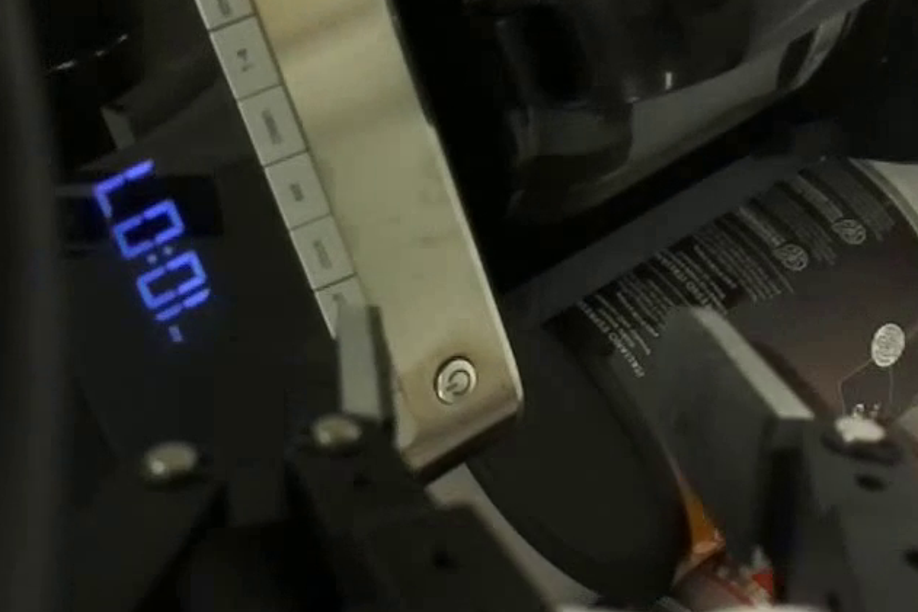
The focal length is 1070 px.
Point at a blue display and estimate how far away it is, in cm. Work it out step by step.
Pixel: (146, 226)
Endpoints: (123, 172), (185, 311)
Apparent size = √((185 − 123)² + (311 − 172)²) = 152 px
Actual size ≈ 3.5 cm
Distance = focal length × actual size ÷ apparent size = 1070 × 3.5 ÷ 152 = 24.6 cm
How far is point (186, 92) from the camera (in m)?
0.234
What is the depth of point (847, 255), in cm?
41.2
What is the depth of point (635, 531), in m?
0.407
